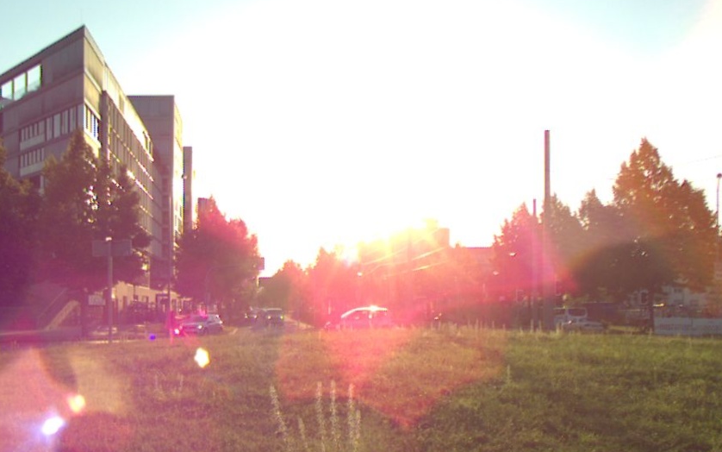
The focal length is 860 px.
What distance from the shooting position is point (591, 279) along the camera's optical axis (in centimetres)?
8407

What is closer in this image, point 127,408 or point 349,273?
point 127,408

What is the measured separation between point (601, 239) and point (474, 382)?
63569 millimetres

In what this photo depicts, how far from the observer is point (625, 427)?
8240mm

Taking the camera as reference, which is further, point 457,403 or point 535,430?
point 457,403

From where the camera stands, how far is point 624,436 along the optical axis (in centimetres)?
763

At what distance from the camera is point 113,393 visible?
36.7 feet

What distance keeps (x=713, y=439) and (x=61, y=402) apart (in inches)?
272

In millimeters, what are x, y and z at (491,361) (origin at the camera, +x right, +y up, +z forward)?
(2121, -2223, 14817)

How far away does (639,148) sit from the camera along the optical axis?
75.4 meters

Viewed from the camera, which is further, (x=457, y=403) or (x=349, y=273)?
(x=349, y=273)

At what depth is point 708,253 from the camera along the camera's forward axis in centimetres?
6942

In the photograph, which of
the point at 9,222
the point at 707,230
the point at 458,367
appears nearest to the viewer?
the point at 458,367

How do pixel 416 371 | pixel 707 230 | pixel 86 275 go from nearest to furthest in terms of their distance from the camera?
pixel 416 371
pixel 86 275
pixel 707 230

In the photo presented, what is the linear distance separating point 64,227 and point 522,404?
1706 inches

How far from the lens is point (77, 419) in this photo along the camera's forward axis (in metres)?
8.55

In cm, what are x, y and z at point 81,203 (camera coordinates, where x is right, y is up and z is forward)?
(-1689, 143, 5034)

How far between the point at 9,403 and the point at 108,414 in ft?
5.87

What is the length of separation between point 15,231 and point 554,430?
134ft

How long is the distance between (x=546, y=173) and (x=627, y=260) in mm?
37571

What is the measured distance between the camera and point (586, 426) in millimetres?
8313

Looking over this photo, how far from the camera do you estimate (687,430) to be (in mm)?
7720

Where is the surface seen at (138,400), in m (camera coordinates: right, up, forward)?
(-2.71, -2.07, 10.11)
